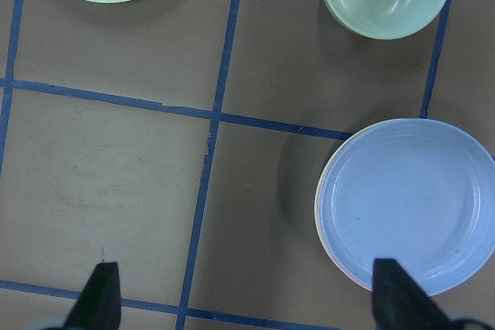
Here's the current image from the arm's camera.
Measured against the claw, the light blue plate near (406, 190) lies right.
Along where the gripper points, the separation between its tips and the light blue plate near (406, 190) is thirty-three centimetres.
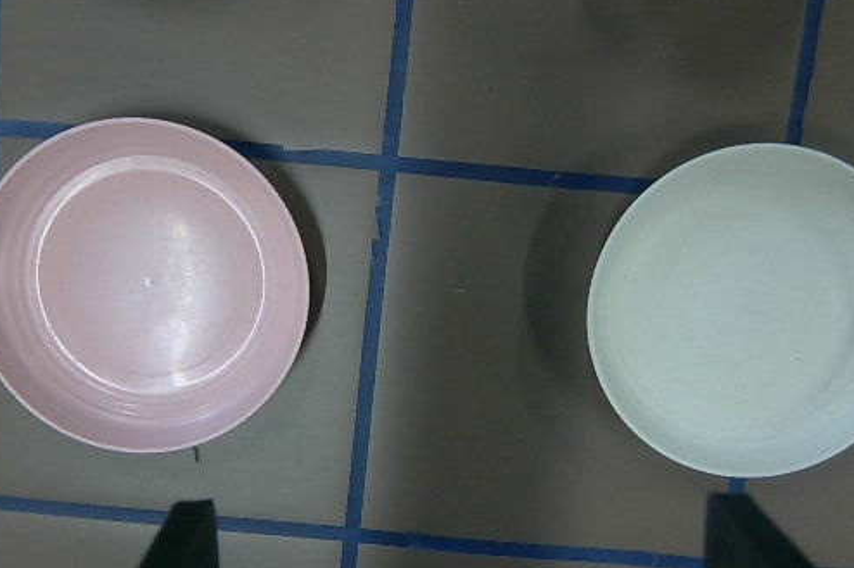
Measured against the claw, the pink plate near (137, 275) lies left.
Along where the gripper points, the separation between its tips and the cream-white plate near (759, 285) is thirty-three centimetres.
